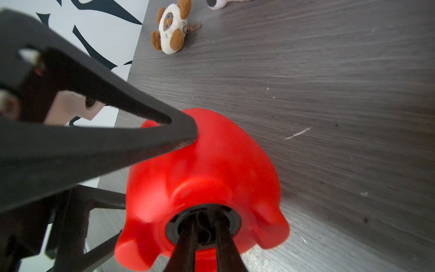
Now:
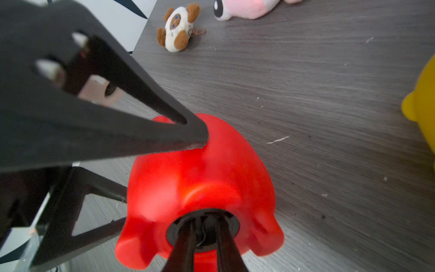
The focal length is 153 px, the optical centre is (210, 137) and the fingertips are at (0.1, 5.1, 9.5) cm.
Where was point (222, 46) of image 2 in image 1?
[221, 37]
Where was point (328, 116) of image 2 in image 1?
[358, 97]
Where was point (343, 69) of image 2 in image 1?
[371, 37]
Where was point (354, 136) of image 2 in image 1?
[396, 118]
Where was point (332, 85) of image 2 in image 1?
[359, 58]
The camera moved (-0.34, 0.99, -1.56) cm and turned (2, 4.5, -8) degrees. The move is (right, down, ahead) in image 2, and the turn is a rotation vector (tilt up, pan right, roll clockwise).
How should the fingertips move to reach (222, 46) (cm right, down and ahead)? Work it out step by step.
In image 1: (221, 37)
Lens distortion: small
Corrected for the turn = (221, 37) rotated by (-2, -4.5, 8) degrees = (222, 47)
Parallax in y = 47 - 46 = 1 px, too small to triangulate
Depth ~ 25.0 cm
Right of the camera ~ 2.0 cm
Down from the camera ~ -13.9 cm
From the fingertips = (right, down, depth) - fingertips = (2.0, -13.9, 25.0) - (0.1, 5.1, 9.5) = (1.9, -19.0, 15.5) cm
Would closing now pinch that exact spot? no
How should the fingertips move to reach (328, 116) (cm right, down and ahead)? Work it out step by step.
In image 1: (358, 97)
Lens distortion: small, but non-square pixels can throw off triangulation
Depth ~ 14.9 cm
Right of the camera ~ 11.6 cm
Down from the camera ~ -1.9 cm
From the fingertips = (right, down, depth) - fingertips = (11.6, -1.9, 14.9) - (0.1, 5.1, 9.5) = (11.5, -7.0, 5.4) cm
Would closing now pinch that exact spot? no
